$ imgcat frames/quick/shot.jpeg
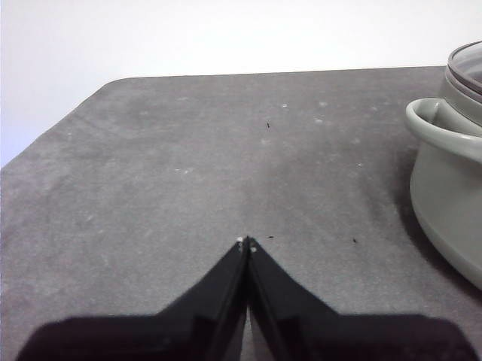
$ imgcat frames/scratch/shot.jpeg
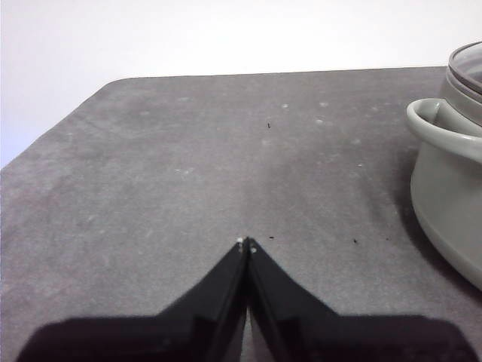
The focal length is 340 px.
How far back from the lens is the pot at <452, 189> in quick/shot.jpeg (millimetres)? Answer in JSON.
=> {"estimate_mm": 242}
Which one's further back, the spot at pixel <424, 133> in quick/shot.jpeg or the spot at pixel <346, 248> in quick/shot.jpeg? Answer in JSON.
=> {"estimate": "spot at pixel <346, 248> in quick/shot.jpeg"}
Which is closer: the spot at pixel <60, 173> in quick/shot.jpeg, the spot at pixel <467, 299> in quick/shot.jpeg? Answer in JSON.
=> {"estimate": "spot at pixel <467, 299> in quick/shot.jpeg"}
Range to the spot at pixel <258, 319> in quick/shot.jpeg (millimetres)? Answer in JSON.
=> {"estimate_mm": 99}
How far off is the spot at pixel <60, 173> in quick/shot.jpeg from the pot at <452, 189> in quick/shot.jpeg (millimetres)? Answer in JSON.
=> {"estimate_mm": 421}
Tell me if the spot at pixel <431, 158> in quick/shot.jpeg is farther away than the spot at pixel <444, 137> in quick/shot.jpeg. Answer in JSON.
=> {"estimate": true}
